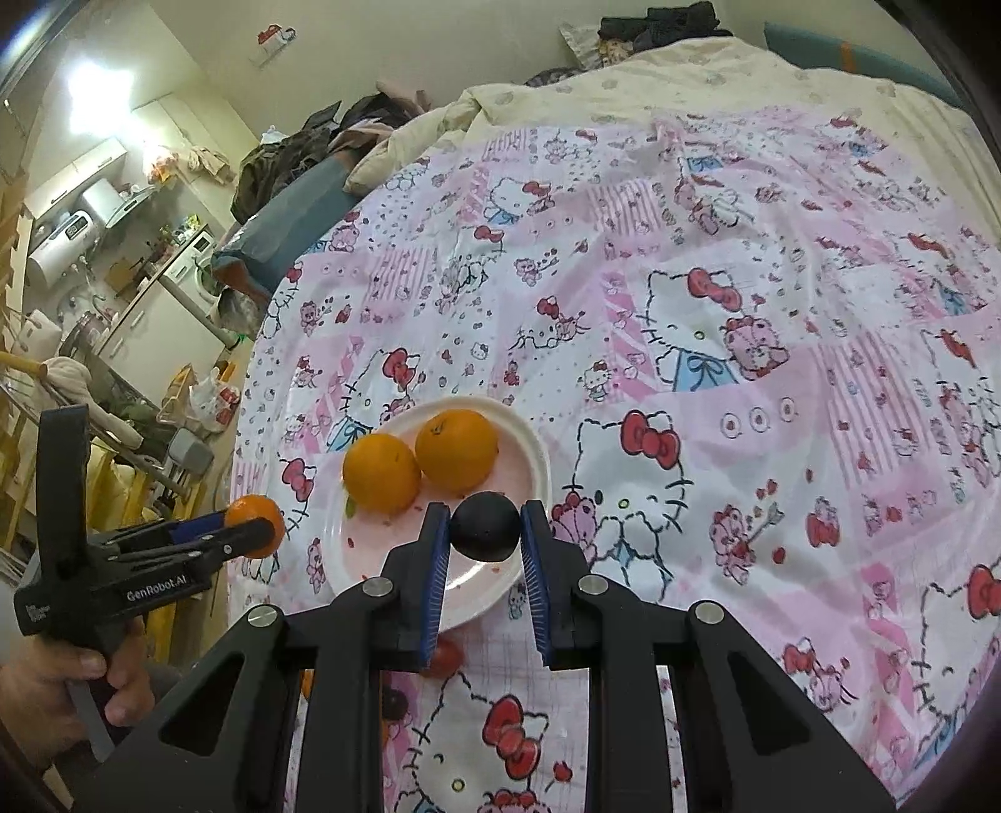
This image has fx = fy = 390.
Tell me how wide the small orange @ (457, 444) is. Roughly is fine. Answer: Roughly 6 centimeters
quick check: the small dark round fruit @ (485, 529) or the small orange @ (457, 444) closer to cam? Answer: The small dark round fruit
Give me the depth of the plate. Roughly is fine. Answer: Roughly 30 centimeters
